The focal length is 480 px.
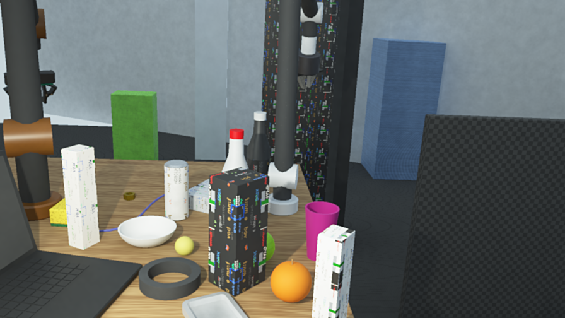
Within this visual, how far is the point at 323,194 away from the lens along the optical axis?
7.586 ft

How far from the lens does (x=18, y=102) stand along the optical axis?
1027 mm

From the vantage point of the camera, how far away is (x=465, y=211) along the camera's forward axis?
1.804m

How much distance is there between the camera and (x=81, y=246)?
947mm

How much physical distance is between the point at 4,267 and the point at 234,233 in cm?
41.4

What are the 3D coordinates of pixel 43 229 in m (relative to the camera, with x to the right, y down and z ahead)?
(-0.513, 0.151, 1.026)

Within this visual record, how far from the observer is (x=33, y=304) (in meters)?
0.746

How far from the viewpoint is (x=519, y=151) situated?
1751mm

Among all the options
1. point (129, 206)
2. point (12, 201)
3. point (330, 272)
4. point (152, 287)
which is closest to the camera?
point (330, 272)

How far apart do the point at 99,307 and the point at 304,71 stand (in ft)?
3.184

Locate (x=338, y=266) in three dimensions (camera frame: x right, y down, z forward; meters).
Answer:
(0.075, 0.144, 0.640)

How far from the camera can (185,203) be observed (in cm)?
109.4

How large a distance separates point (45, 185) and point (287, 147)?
557 mm

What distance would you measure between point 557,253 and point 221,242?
1.617 metres

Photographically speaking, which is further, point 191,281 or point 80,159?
point 80,159

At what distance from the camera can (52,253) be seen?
901 millimetres

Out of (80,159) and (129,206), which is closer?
(80,159)

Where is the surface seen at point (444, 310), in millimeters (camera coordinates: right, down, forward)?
(652, 607, 1923)

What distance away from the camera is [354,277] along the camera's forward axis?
2.420 meters

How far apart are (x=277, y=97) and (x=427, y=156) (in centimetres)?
84.7

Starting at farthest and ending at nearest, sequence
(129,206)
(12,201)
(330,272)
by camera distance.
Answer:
(129,206) → (12,201) → (330,272)

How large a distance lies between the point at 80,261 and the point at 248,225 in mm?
333

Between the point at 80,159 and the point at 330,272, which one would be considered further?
the point at 80,159
